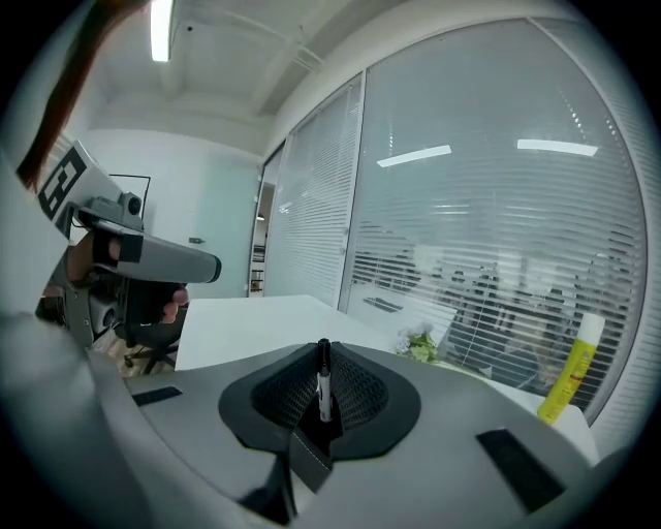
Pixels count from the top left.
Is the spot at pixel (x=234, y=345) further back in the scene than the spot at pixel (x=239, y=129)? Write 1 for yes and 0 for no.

0

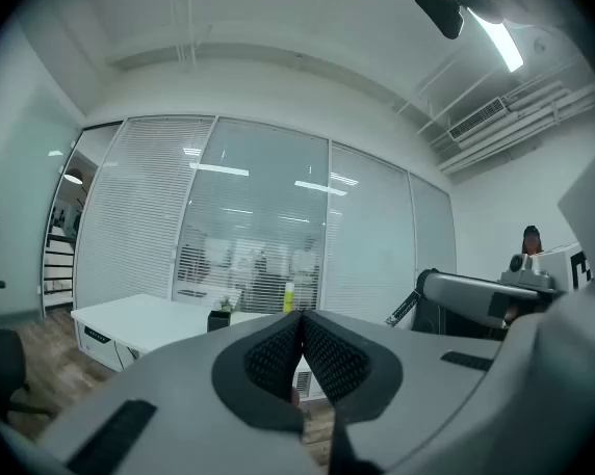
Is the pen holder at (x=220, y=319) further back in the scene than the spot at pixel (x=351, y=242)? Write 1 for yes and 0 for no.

0

